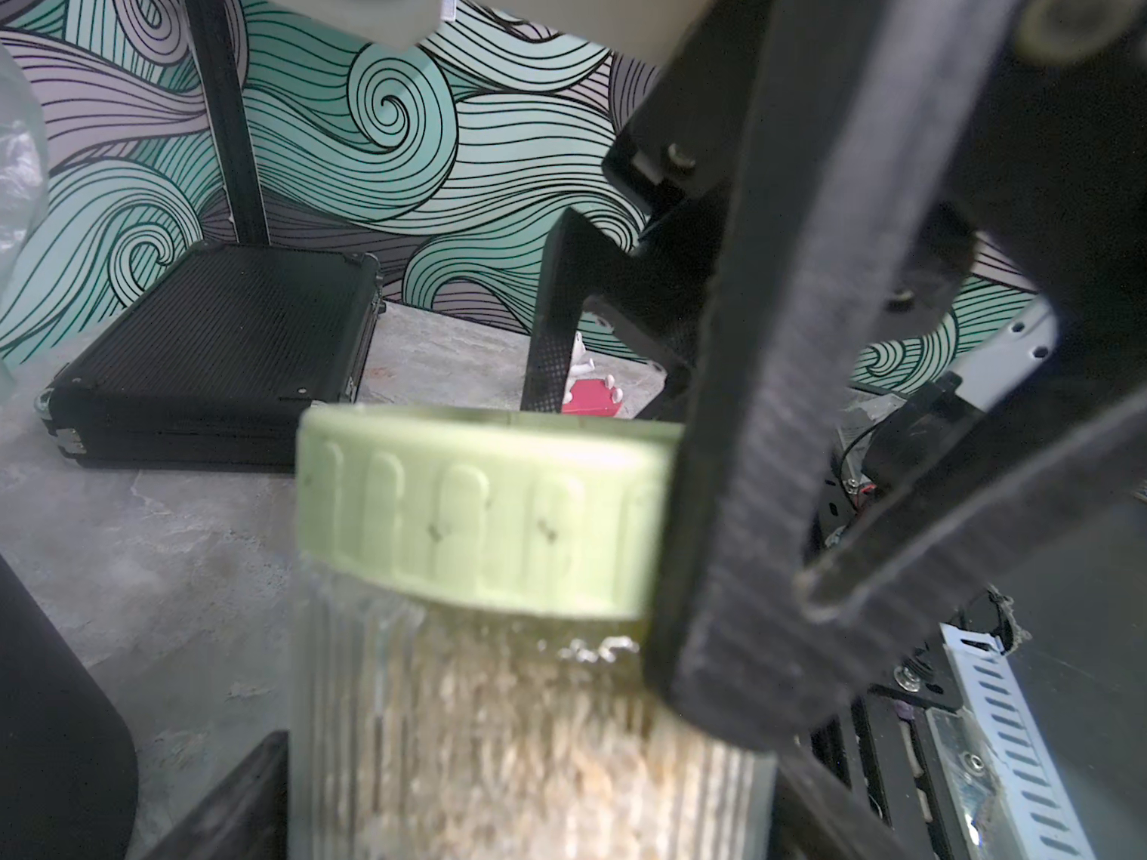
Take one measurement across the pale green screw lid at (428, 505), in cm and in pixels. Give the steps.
Actual size ≈ 4.0 cm
Endpoints: (297, 495), (661, 523)
Apparent size = √((661 − 297)² + (523 − 495)²) = 365 px
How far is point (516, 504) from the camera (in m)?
0.05
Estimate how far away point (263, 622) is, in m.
0.33
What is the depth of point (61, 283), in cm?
52.2
